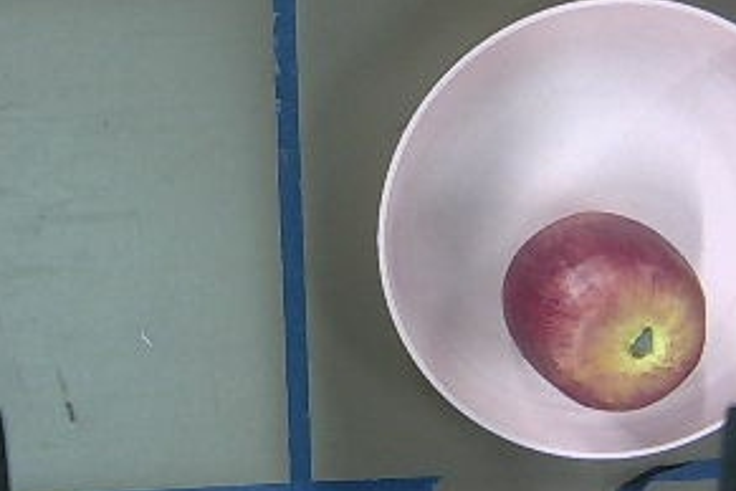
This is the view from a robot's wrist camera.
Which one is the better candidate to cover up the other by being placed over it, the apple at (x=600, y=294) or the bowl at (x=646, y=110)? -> the bowl
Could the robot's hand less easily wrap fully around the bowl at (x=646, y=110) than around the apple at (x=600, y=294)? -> yes
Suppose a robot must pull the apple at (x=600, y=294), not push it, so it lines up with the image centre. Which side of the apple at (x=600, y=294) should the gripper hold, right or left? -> left
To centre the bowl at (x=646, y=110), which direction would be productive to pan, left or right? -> right
